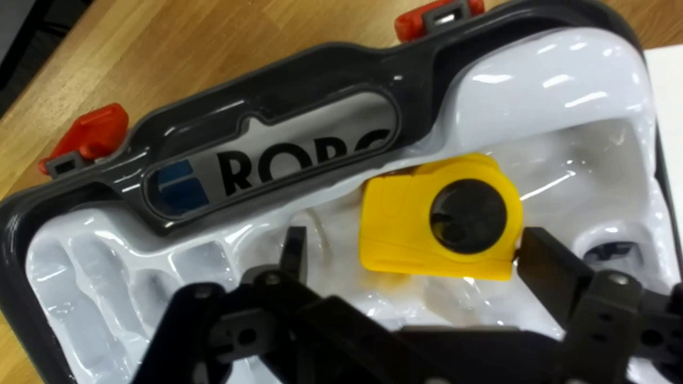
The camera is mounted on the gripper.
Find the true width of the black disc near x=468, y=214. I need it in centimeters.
3.1 cm

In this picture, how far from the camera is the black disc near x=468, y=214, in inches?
6.3 in

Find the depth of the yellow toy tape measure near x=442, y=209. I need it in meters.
0.160 m

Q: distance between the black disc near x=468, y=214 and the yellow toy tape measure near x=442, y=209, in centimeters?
1.1 cm

